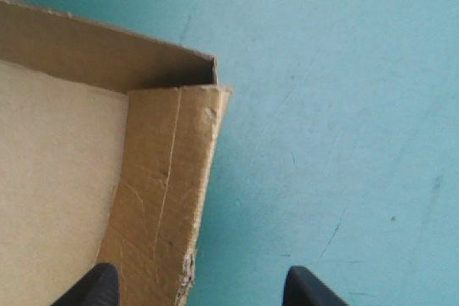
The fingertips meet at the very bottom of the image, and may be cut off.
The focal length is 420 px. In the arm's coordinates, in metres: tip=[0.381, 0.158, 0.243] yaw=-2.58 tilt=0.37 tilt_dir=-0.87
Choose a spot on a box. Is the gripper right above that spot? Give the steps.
Box: pixel (72, 127)
Where the gripper would land: (209, 233)
Gap right in the picture ≈ -0.091 m
Gap up in the picture ≈ 0.068 m
Picture right, in the arm's axes = (cos(yaw), sin(yaw)) = (cos(-2.58), sin(-2.58)) = (-0.846, -0.533)
Picture up, in the arm's axes = (-sin(yaw), cos(yaw)) = (0.533, -0.846)
Move = gap right × picture right + gap up × picture up = -0.091 × (-0.846, -0.533) + 0.068 × (0.533, -0.846) = (0.113, -0.009) m
Goal = tip + move = (0.381, 0.158) + (0.113, -0.009) = (0.494, 0.149) m
Length of the move = √(0.113² + (-0.009)²) = 0.113 m
Lined up (within 0.02 m)? 0.113 ≥ 0.02, so no
